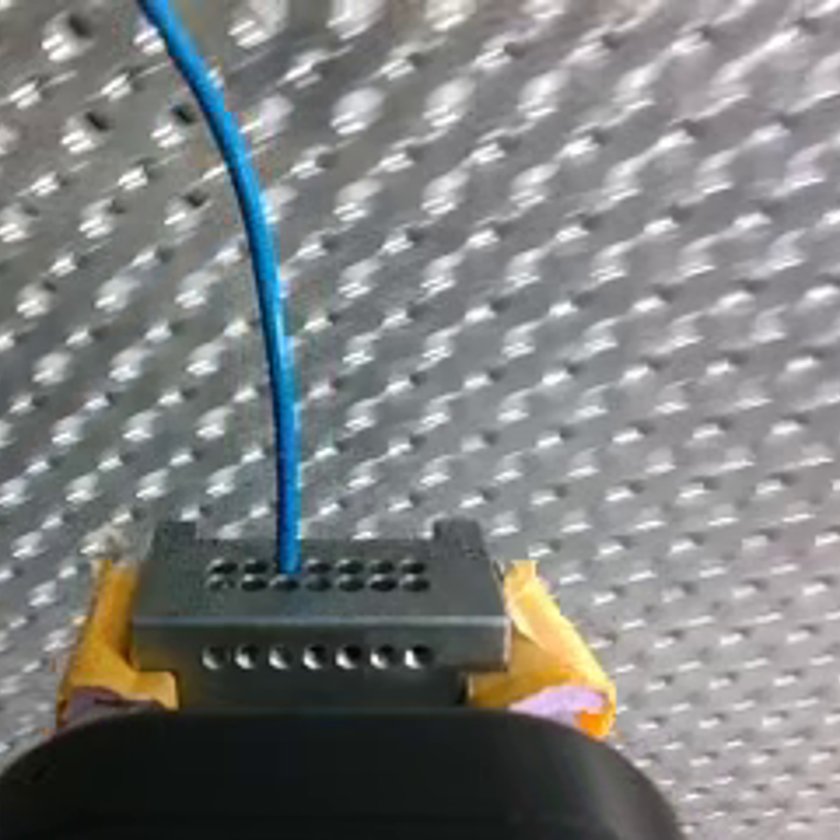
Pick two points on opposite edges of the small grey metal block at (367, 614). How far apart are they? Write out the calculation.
Actual size ≈ 4.0 cm
Edge pixels: (134, 614), (502, 614)
Size in pixels = 502 − 134 = 368 px
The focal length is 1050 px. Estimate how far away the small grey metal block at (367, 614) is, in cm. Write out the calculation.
Depth = focal length × actual size / size in pixels = 1050 × 4.0 / 368 = 11.4 cm
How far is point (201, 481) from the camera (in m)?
0.294
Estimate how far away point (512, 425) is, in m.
0.279
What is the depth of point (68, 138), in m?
0.236
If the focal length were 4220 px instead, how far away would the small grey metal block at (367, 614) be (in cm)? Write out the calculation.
Depth = focal length × actual size / size in pixels = 4220 × 4.0 / 368 = 45.9 cm
